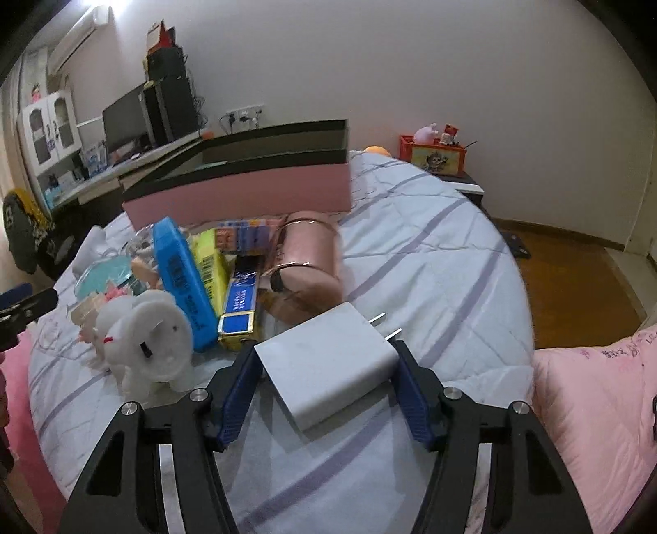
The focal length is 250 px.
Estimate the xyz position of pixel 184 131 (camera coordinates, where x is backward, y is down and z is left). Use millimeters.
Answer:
(-1039, -811, 749)

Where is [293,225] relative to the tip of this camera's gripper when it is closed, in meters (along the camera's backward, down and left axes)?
(-0.013, -0.069, 0.018)

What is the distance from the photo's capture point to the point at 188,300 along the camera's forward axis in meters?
0.129

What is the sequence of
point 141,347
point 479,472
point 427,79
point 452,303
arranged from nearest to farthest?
point 479,472 < point 141,347 < point 452,303 < point 427,79

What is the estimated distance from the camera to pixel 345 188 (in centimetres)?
21.2

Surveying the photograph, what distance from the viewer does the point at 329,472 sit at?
0.078m

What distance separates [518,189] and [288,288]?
1.807 meters

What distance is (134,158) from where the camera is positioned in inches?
36.52

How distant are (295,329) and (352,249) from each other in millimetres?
91

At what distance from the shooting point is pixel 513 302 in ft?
0.425

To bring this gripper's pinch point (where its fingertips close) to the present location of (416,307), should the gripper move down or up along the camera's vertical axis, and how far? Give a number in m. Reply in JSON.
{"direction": "up", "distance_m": 0.022}

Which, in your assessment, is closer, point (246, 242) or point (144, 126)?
point (246, 242)

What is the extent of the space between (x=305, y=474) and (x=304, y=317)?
0.076 meters

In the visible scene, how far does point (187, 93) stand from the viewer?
0.951 metres

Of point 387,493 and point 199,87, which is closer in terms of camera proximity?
point 387,493

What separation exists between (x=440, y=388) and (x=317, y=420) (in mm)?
49

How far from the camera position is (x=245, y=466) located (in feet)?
0.262

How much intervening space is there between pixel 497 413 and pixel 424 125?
1.458 meters

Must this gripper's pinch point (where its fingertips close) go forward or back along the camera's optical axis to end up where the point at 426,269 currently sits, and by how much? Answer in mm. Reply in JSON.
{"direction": "forward", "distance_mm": 29}

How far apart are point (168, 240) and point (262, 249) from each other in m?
0.065

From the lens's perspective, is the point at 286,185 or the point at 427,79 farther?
the point at 427,79

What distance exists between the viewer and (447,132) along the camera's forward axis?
42.43 inches

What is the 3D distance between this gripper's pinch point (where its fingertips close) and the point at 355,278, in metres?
0.051

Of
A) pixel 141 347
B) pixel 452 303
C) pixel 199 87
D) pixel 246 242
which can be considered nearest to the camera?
pixel 141 347

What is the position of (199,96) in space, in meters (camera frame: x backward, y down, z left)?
(-1.067, -1.094, 0.734)

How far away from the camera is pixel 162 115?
86.6 cm

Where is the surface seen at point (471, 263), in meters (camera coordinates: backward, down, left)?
(-0.157, -0.013, -0.104)
